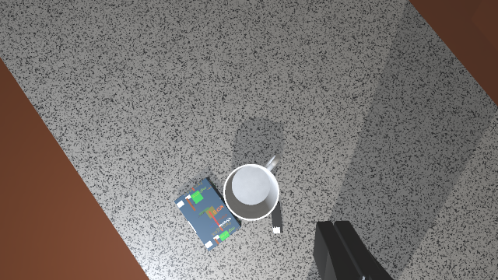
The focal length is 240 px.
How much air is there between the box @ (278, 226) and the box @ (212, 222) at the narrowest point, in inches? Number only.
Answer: 2.5
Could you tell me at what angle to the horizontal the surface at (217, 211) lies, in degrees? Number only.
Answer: 0
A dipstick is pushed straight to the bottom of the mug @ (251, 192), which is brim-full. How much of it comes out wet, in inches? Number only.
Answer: 4.3
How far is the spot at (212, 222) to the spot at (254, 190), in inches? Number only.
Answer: 4.2
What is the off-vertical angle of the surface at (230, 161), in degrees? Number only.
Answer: 90
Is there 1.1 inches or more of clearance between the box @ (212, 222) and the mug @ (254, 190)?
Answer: No.
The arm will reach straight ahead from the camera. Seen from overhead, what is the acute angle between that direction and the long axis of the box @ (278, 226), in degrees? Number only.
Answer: 3
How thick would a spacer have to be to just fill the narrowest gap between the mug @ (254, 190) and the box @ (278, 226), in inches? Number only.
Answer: 0.4
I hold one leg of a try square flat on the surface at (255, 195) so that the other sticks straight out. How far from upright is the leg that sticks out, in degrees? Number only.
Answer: 0
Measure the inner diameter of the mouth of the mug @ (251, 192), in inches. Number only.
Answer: 3.5
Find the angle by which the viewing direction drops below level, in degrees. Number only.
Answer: 85
